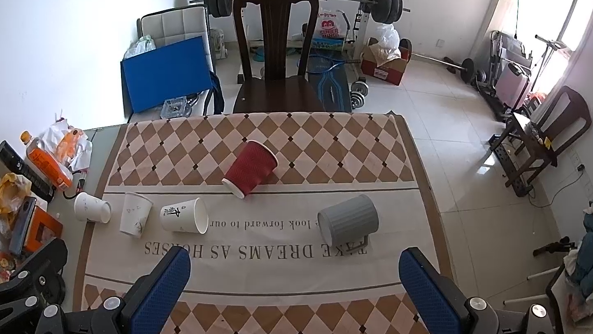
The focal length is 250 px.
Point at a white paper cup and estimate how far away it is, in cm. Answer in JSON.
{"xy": [189, 217], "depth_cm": 47.2}
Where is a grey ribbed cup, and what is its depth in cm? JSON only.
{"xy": [349, 220], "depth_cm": 47.3}
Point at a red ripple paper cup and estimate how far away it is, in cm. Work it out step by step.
Position in the image: (255, 163)
Endpoints: (235, 160), (263, 179)
Size in the image = sqrt((263 - 235)^2 + (179 - 160)^2) = 34 px
Actual size ≈ 7.6 cm
Depth = focal length * actual size / size in the image = 250 * 7.6 / 34 = 55.9 cm
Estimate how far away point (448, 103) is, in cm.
202.7
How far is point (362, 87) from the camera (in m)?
1.85
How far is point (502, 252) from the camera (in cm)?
122.7
